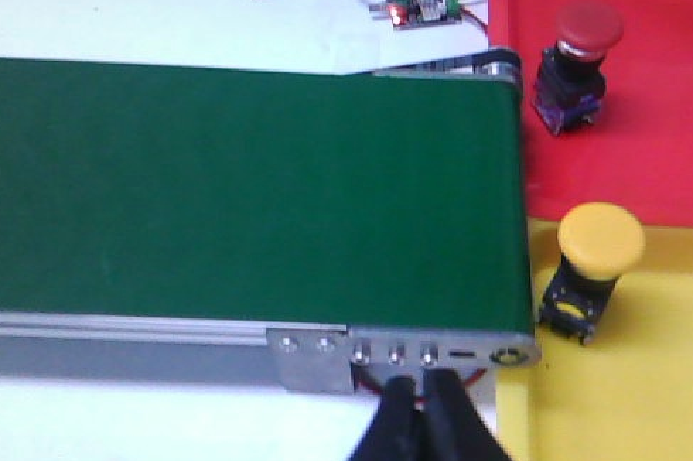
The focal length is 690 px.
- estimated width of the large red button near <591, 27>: 35 millimeters
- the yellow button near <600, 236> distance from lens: 304 millimeters
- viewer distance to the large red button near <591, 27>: 374 millimeters
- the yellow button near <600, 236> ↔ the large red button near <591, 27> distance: 133 millimeters
